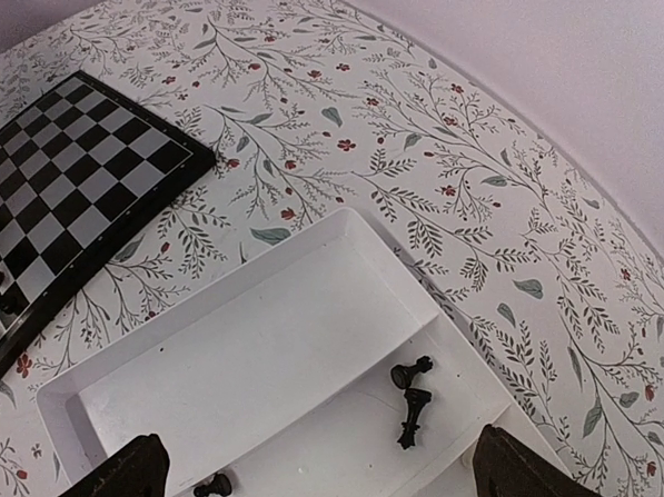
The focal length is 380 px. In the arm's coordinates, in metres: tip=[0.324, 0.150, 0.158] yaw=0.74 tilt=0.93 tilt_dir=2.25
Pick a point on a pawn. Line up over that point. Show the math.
Pawn: at (219, 486)
Spot straight below the gripper: (302, 454)
Error right in the image ≈ -0.051 m
Error up in the image ≈ -0.022 m
Image right, in the arm's axes = (cos(yaw), sin(yaw)) = (cos(0.74), sin(0.74)) = (0.738, 0.674)
Image up, in the arm's axes = (-sin(yaw), cos(yaw)) = (-0.674, 0.738)
Move = error right * image right + error up * image up = -0.051 * (0.738, 0.674) + (-0.022) * (-0.674, 0.738) = (-0.023, -0.051) m
Goal = tip + move = (0.324, 0.150) + (-0.023, -0.051) = (0.301, 0.099) m
Distance to move = sqrt((-0.023)^2 + (-0.051)^2) = 0.056 m
Lined up before moving (within 0.02 m)? 0.056 >= 0.02, so no
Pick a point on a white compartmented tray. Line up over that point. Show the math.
White compartmented tray: at (259, 378)
Spot straight below the gripper: (302, 454)
Error right in the image ≈ -0.028 m
Error up in the image ≈ 0.051 m
Image right, in the arm's axes = (cos(yaw), sin(yaw)) = (cos(0.74), sin(0.74)) = (0.738, 0.674)
Image up, in the arm's axes = (-sin(yaw), cos(yaw)) = (-0.674, 0.738)
Move = error right * image right + error up * image up = -0.028 * (0.738, 0.674) + 0.051 * (-0.674, 0.738) = (-0.055, 0.019) m
Goal = tip + move = (0.324, 0.150) + (-0.055, 0.019) = (0.269, 0.169) m
Distance to move = sqrt((-0.055)^2 + 0.019^2) = 0.058 m
Lined up before moving (within 0.02 m)? 0.058 >= 0.02, so no
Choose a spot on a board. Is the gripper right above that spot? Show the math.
Board: at (73, 177)
Spot straight below the gripper: (302, 454)
Error right in the image ≈ -0.214 m
Error up in the image ≈ 0.221 m
Image right, in the arm's axes = (cos(yaw), sin(yaw)) = (cos(0.74), sin(0.74)) = (0.738, 0.674)
Image up, in the arm's axes = (-sin(yaw), cos(yaw)) = (-0.674, 0.738)
Move = error right * image right + error up * image up = -0.214 * (0.738, 0.674) + 0.221 * (-0.674, 0.738) = (-0.307, 0.019) m
Goal = tip + move = (0.324, 0.150) + (-0.307, 0.019) = (0.017, 0.169) m
Distance to move = sqrt((-0.307)^2 + 0.019^2) = 0.308 m
Lined up (within 0.02 m)? 0.308 >= 0.02, so no
